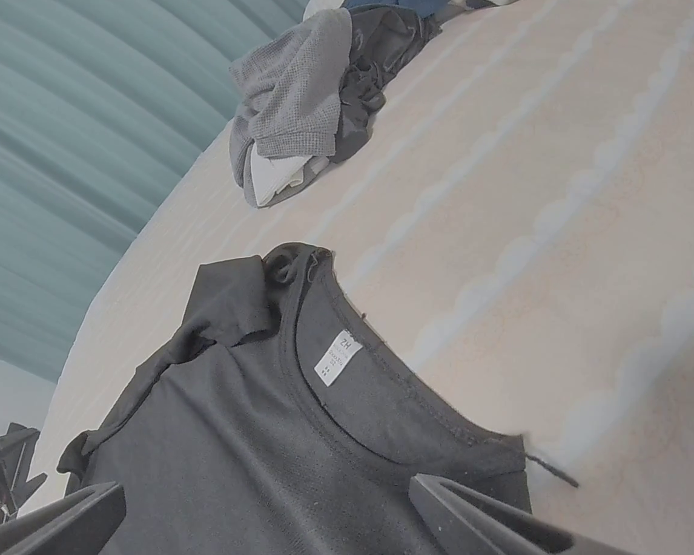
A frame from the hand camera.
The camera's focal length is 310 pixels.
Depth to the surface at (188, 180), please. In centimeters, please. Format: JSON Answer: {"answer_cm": 96.8}
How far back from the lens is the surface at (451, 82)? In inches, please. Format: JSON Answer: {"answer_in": 11.2}
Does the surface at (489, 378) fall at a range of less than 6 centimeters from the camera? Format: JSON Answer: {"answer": false}
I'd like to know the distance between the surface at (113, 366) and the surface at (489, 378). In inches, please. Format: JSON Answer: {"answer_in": 22.9}
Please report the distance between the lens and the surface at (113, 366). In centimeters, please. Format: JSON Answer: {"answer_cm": 44.3}
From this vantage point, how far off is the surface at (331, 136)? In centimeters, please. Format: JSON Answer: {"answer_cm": 29.8}
